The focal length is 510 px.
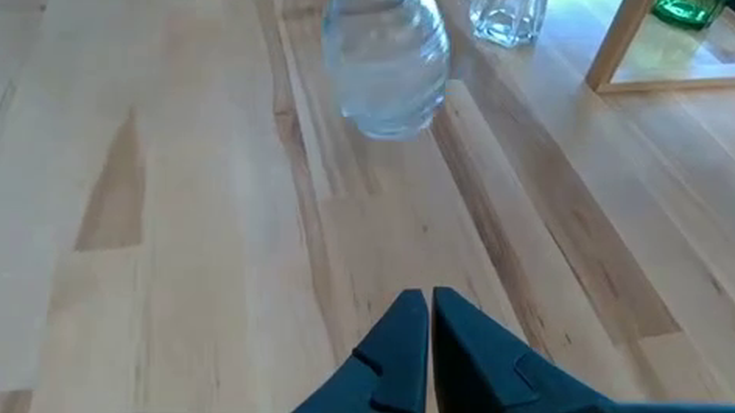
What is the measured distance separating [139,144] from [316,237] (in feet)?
0.424

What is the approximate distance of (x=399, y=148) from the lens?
1.094 ft

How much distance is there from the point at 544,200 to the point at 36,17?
397 mm

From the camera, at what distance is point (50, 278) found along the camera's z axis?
0.798 feet

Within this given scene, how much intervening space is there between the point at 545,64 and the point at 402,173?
195 mm

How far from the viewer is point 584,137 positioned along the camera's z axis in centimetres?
36.3

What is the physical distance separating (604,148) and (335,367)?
252mm

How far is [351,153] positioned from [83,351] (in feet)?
0.600

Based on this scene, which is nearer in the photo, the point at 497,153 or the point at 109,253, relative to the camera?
the point at 109,253

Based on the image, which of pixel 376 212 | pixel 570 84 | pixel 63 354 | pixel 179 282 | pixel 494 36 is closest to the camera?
pixel 63 354

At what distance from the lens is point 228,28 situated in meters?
0.410

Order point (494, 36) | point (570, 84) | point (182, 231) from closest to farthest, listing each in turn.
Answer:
point (182, 231)
point (570, 84)
point (494, 36)

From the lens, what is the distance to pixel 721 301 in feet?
0.901

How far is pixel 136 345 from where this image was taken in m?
0.225

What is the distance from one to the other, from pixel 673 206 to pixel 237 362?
285 millimetres

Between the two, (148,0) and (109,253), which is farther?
(148,0)

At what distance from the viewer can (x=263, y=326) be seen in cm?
23.7

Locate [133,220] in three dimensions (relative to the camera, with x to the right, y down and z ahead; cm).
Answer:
(-12.5, 0.8, 27.2)

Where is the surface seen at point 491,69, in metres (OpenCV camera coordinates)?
(0.101, -0.111, 0.411)

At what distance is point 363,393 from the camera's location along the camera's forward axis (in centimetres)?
6.1

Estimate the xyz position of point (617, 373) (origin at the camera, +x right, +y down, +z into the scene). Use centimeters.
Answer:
(12.2, 8.1, 23.9)

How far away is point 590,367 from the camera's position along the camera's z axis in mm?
240

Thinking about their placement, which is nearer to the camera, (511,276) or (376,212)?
(511,276)
